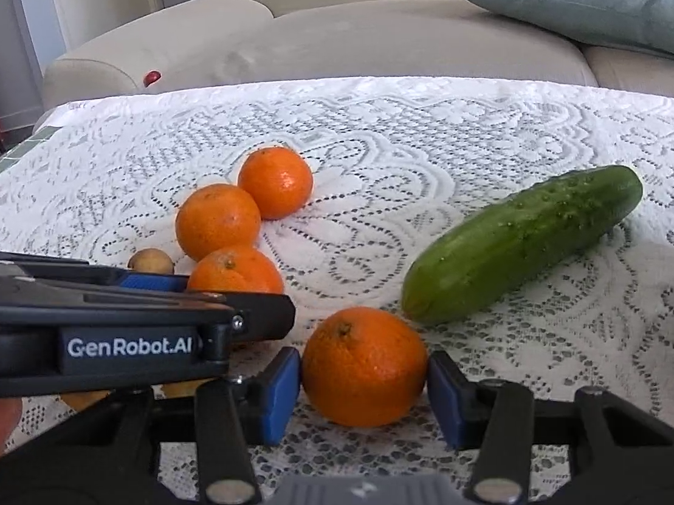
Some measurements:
Operator: Looking at a see-through print of this image from the printed side, is the green fruit at [515, 240] to the left or right of the smoother orange at [218, 215]?
Robot: right
Operator: If this photo were printed on thin paper and viewed from the back against a light, which side would the green fruit at [515, 240] be on, left or right?
Robot: left
Operator: Imagine arms parked at each side of the frame. Which arm, left or right, would need to stretch less to reach the smoother orange at [218, 215]?
Robot: left
